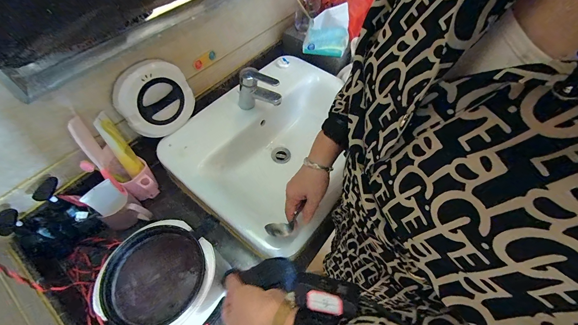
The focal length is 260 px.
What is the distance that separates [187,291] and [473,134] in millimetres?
429

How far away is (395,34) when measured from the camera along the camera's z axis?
222 millimetres

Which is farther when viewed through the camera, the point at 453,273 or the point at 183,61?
the point at 183,61

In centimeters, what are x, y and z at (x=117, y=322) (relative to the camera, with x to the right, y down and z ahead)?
(-24.9, 23.3, 37.9)

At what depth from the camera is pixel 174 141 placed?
2.143ft

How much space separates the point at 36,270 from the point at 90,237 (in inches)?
4.02

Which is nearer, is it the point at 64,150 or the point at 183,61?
the point at 64,150

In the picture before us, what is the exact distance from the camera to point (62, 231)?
55.6 cm

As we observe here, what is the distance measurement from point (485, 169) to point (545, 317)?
87 mm

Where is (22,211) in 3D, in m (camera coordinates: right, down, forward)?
(-0.545, 0.100, 0.533)

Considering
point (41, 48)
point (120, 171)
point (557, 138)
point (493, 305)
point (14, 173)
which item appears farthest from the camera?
point (120, 171)

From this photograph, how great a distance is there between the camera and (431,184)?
17.9cm

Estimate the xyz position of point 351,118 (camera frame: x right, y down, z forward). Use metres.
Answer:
(0.065, -0.045, 0.270)

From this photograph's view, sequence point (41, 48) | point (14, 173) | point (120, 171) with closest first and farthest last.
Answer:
point (41, 48) < point (14, 173) < point (120, 171)

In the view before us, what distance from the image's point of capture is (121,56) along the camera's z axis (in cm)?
50.4

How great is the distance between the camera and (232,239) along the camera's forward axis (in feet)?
2.051

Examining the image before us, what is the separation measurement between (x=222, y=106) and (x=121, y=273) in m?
0.460

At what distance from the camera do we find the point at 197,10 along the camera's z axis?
578mm

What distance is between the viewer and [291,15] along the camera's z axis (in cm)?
87.9

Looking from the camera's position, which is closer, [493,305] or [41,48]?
[493,305]

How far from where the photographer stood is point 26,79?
1.363 ft

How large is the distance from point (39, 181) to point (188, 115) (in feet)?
1.079

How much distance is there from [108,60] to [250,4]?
1.302 feet
